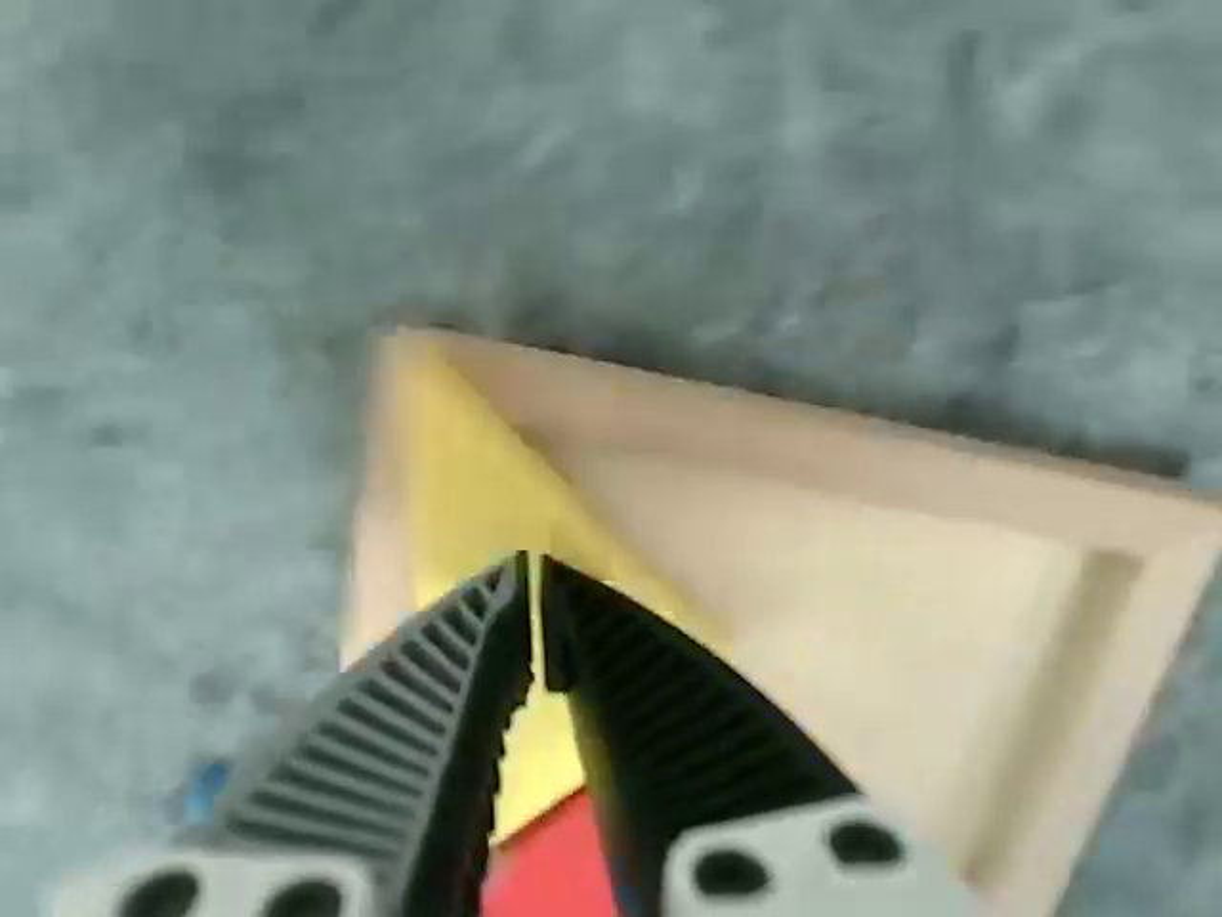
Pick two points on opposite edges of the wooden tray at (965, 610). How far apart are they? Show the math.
Real span ≈ 13.4 cm
Edge pixels: (384, 367), (1138, 724)
Span in pixels = √((1138 - 384)² + (724 - 367)²) = 834 px
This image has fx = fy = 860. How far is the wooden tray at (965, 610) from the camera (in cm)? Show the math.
Depth = focal length × real span / span in pixels = 860 × 13.4 / 834 = 13.8 cm
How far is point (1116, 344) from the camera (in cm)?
12.2
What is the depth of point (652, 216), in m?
0.120
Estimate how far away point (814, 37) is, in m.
0.111
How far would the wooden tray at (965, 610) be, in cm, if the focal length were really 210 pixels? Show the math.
Depth = focal length × real span / span in pixels = 210 × 13.4 / 834 = 3.4 cm
